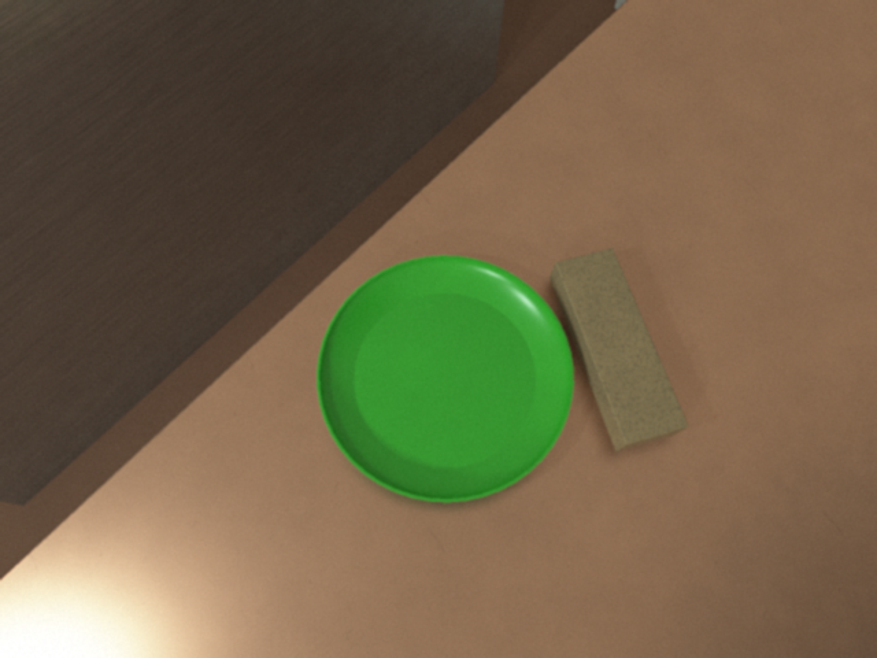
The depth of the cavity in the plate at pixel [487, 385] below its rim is 2cm.
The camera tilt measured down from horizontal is 69°.
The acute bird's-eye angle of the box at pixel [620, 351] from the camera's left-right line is 74°.
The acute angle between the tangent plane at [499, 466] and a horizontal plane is 26°.
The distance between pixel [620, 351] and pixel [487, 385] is 12cm.
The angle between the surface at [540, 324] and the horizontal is 31°.
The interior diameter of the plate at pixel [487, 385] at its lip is 22cm.
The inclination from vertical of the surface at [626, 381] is 90°.
